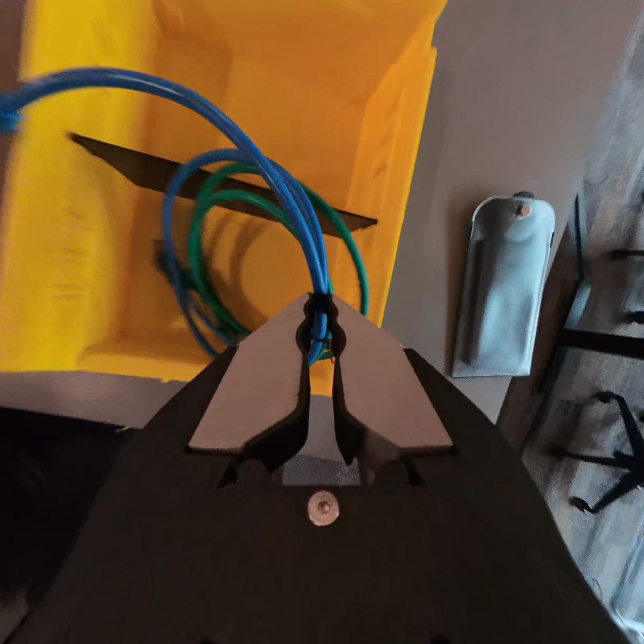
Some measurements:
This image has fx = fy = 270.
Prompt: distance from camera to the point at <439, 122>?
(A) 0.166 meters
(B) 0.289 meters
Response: B

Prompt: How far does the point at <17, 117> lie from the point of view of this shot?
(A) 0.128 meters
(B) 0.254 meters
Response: A

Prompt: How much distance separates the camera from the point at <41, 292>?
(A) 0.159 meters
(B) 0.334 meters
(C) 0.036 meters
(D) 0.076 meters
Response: A

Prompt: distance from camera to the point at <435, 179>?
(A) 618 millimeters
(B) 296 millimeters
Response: B

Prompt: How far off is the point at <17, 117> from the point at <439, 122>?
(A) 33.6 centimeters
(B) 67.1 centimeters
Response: A

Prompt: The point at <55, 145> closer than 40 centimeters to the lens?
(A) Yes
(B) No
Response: A

